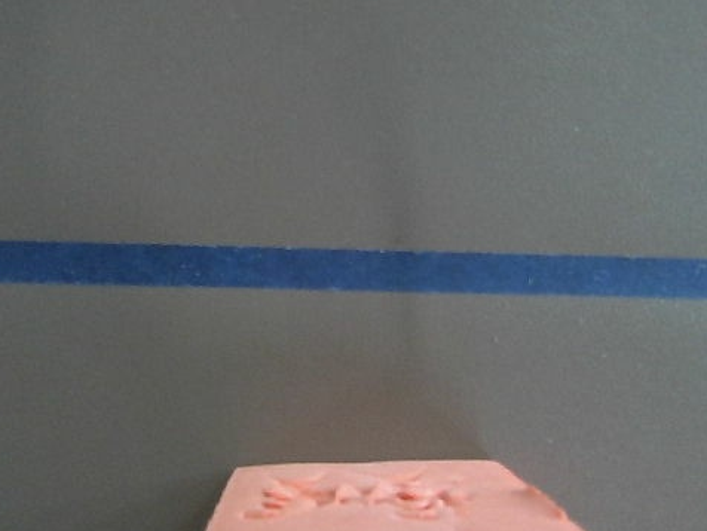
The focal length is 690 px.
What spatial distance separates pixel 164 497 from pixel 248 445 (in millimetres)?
22

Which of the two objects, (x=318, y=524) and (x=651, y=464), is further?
(x=651, y=464)

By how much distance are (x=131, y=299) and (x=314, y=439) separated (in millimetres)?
53

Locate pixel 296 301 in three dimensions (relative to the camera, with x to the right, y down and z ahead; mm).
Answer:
(-13, 8, 161)

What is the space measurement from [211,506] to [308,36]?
112mm

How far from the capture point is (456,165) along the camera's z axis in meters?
0.17

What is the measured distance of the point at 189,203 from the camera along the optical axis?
0.16 m

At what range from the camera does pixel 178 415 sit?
0.515 ft

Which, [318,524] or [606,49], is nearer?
[318,524]

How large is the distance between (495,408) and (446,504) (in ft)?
0.14

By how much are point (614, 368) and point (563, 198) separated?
4.3 centimetres

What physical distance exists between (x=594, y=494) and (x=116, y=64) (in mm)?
152

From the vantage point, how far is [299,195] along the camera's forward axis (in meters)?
0.16

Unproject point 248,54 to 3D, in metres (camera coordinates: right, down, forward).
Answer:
(-0.025, -0.050, 0.164)

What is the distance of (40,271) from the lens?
6.16 inches

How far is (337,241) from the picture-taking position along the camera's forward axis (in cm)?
16.3

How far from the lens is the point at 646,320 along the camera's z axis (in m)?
0.17

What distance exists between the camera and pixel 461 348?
0.16 meters

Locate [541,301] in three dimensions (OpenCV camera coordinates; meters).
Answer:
(0.045, 0.009, 0.167)

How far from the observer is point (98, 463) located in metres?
0.15
